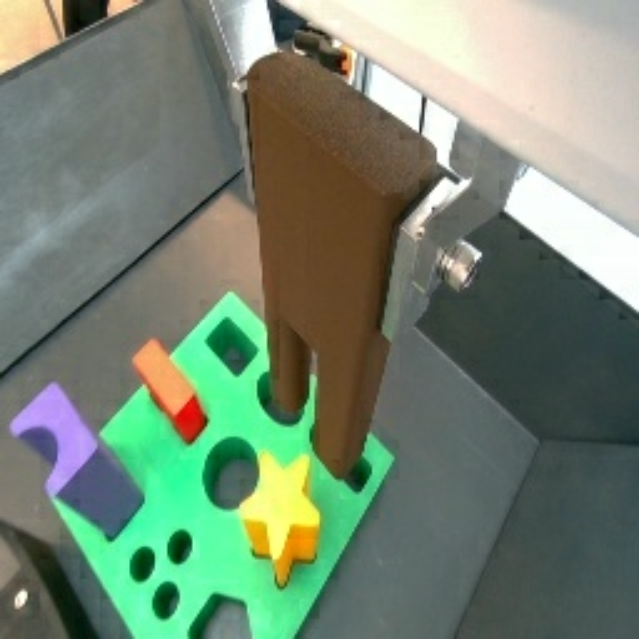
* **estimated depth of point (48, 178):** 18.5 inches
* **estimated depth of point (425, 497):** 16.0 inches
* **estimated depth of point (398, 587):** 14.6 inches
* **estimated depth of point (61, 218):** 18.7 inches
